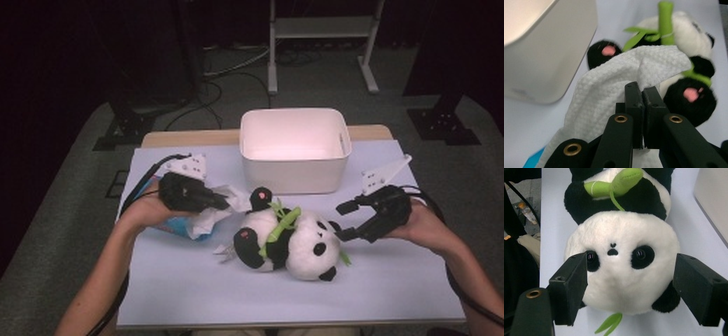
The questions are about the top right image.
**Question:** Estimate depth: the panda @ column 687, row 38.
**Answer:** Somewhere near 208 mm.

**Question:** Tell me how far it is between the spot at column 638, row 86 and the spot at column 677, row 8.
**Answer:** Roughly 407 mm.

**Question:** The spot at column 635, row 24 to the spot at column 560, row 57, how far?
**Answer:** Around 230 mm.

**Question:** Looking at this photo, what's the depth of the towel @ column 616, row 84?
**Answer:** I'd estimate 123 mm.

